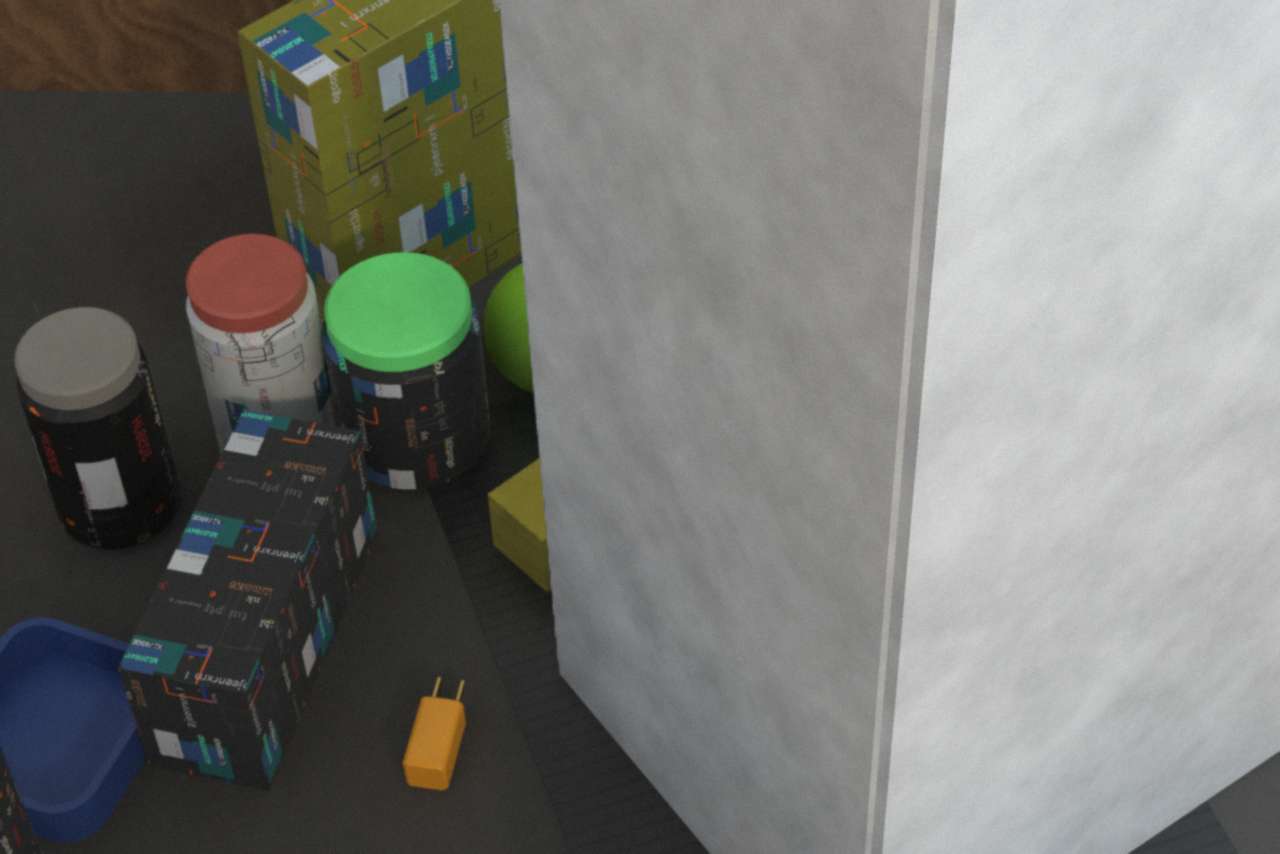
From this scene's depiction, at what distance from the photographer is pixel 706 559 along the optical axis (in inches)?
41.95

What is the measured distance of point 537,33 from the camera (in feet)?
3.157

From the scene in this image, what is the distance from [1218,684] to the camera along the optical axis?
1167mm

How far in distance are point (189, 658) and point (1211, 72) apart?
2.045 feet

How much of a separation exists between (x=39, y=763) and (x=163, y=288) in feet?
1.143

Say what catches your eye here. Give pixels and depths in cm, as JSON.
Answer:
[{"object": "box", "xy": [385, 132], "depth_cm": 137.9}]

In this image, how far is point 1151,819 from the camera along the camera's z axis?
48.33 inches

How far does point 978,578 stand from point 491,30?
0.565 meters

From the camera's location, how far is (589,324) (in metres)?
1.055

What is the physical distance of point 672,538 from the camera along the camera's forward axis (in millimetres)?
1088

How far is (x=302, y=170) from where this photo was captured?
1381 millimetres

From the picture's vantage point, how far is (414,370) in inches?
52.52

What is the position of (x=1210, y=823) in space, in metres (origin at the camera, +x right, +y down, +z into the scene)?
(0.287, 0.200, 1.248)

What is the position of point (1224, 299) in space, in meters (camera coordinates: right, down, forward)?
(0.218, -0.048, 0.926)

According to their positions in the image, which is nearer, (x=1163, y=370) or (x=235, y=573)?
(x=1163, y=370)

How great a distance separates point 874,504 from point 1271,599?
31.9cm

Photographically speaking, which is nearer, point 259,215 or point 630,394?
point 630,394

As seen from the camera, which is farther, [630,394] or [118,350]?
[118,350]
